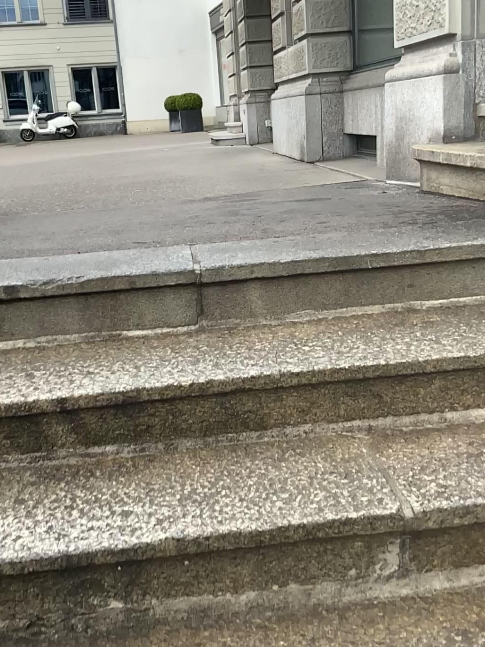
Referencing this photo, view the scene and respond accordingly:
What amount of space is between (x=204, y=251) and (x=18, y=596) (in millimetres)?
1001

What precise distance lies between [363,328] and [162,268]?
0.53 m

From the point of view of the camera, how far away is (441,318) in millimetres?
1919

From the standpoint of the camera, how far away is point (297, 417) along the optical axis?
168 cm

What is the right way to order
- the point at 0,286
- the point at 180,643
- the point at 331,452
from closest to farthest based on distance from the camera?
the point at 180,643, the point at 331,452, the point at 0,286

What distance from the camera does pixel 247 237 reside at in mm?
2201

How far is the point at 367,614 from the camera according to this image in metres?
1.39

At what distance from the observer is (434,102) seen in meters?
3.54

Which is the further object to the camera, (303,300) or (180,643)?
(303,300)

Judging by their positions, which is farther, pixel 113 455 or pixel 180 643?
pixel 113 455

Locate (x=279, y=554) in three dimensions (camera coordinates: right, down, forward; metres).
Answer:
(0.07, 0.43, 1.41)

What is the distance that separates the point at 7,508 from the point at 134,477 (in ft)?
0.83

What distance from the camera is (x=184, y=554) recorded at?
141 centimetres

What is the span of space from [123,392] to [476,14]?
256 centimetres

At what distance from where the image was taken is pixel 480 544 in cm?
143

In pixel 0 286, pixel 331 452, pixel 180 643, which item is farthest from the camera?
pixel 0 286

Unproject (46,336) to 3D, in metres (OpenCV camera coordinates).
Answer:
(-0.48, 0.03, 1.84)

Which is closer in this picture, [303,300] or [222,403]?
[222,403]

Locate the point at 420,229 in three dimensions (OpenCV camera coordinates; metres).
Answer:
(0.50, -0.26, 2.11)

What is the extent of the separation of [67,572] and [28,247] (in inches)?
47.9

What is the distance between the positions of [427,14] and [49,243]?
89.2 inches

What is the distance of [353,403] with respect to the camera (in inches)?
66.6

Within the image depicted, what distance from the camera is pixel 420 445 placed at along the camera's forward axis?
63.7 inches
